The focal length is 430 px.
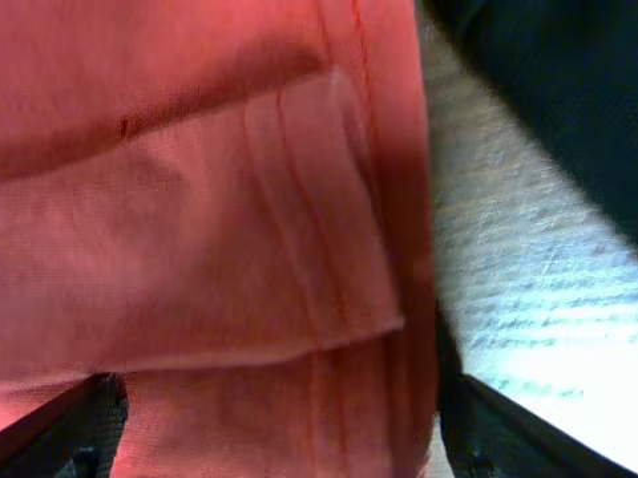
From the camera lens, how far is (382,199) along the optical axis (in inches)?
3.45

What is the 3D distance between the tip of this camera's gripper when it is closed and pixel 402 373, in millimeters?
27

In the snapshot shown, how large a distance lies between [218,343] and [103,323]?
0.029m

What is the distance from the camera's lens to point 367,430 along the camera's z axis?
0.099 metres

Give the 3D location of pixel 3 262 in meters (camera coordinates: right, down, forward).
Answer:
(-0.076, 0.006, 0.096)

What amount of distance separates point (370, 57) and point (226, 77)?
0.028 m

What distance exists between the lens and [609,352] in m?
0.094

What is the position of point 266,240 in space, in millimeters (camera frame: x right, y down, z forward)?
(-11, 0, 89)

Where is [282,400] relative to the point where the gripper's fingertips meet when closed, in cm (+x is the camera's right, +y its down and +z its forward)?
(0.0, 0.3, 0.5)

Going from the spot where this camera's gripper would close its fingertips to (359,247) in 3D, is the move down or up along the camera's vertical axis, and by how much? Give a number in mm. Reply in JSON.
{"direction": "up", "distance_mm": 33}

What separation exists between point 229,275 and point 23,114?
0.189 feet

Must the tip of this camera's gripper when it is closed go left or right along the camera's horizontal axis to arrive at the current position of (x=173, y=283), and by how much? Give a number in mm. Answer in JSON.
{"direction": "left", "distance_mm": 24}

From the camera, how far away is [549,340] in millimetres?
95

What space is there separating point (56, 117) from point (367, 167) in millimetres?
67

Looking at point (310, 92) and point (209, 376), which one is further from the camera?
point (209, 376)

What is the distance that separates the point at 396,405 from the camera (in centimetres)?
9.8

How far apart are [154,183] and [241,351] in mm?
41

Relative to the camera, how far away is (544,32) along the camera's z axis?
0.233 feet

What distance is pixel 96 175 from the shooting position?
3.48 inches

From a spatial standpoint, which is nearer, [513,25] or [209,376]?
[513,25]

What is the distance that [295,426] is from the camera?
0.330ft

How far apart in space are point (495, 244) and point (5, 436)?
9.1 cm

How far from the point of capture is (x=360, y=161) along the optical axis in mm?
84

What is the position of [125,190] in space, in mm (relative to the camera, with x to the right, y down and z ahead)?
(-41, -10, 88)
